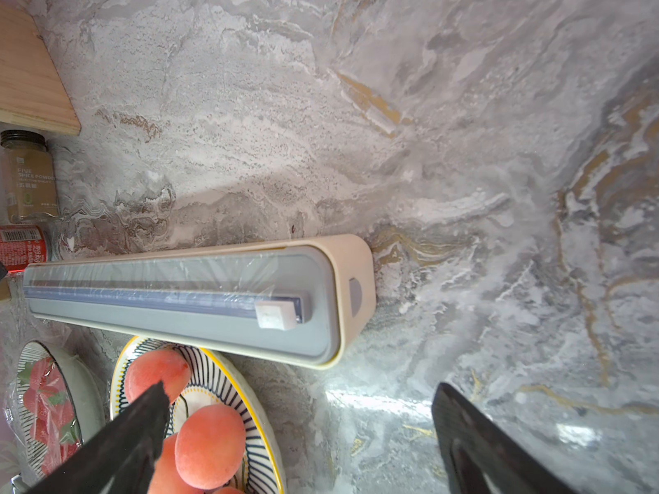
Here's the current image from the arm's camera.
Operator: What sign is the striped plate at (217, 385)'s horizontal offset from centre if leftward counts as positive, positive or negative?
Robot: positive
Operator: From the camera's view, which side of the spice jar, left or right, is farther from the gripper?
Robot: left
Operator: I want a half-size crop that excludes the spice jar. Which half do I discard, right or left?
Robot: left
